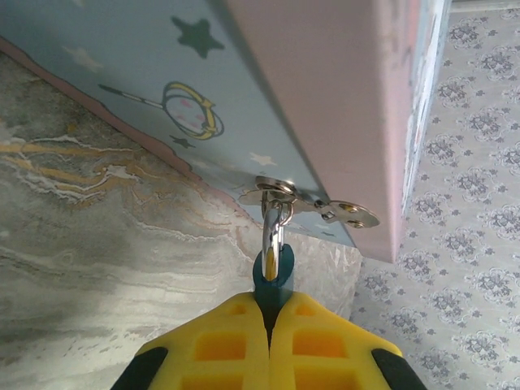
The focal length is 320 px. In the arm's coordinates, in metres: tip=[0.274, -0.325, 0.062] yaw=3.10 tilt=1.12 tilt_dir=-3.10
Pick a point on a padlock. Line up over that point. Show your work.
Padlock: at (273, 275)
Going straight down, the gripper lands at: (148, 274)
Offset right in the picture ~ -0.001 m
Offset up in the picture ~ 0.015 m
Picture right, in the arm's axes = (cos(yaw), sin(yaw)) = (cos(3.10), sin(3.10)) = (-0.999, 0.042)
Picture up, in the arm's axes = (-sin(yaw), cos(yaw)) = (-0.042, -0.999)
Move = offset right * picture right + offset up * picture up = -0.001 * (-0.999, 0.042) + 0.015 * (-0.042, -0.999) = (0.000, -0.015) m
Target = tip + move = (0.274, -0.325) + (0.000, -0.015) = (0.274, -0.340) m
Length of the move = sqrt(0.000**2 + (-0.015)**2) = 0.015 m
Lined up already (within 0.02 m)? 0.015 < 0.02, so yes
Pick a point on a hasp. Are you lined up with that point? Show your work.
Hasp: at (313, 205)
Going straight down, the gripper lands at: (148, 274)
Offset right in the picture ~ 0.020 m
Offset up in the picture ~ 0.028 m
Picture right, in the arm's axes = (cos(yaw), sin(yaw)) = (cos(3.10), sin(3.10)) = (-0.999, 0.042)
Picture up, in the arm's axes = (-sin(yaw), cos(yaw)) = (-0.042, -0.999)
Move = offset right * picture right + offset up * picture up = 0.020 * (-0.999, 0.042) + 0.028 * (-0.042, -0.999) = (-0.021, -0.027) m
Target = tip + move = (0.274, -0.325) + (-0.021, -0.027) = (0.253, -0.352) m
Length of the move = sqrt((-0.021)**2 + (-0.027)**2) = 0.034 m
Lined up (within 0.02 m)? 0.034 >= 0.02, so no
